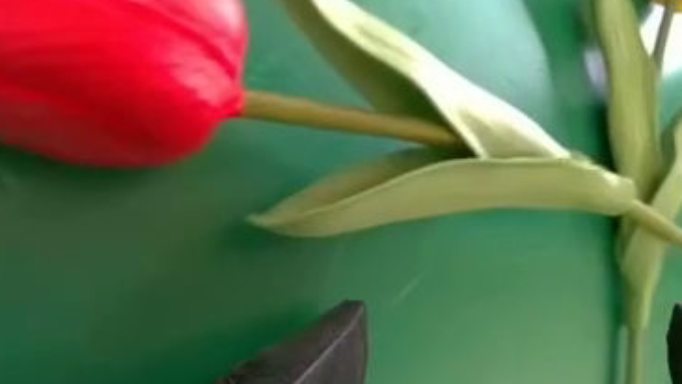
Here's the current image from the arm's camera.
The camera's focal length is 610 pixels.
If I'm looking through this camera, how far away is the red bud at pixel 47,21 (centimetres)? A rough figure will do.
Answer: That's 8cm.
How far does the surface at 600,271 lie from the point of view of this shot (centimetres)? A rough figure will do.
Answer: Roughly 18cm from the viewpoint.
So how far away from us is the surface at 427,166 in this picture (centimetres)? A rough figure will do.
Answer: 12cm, roughly.
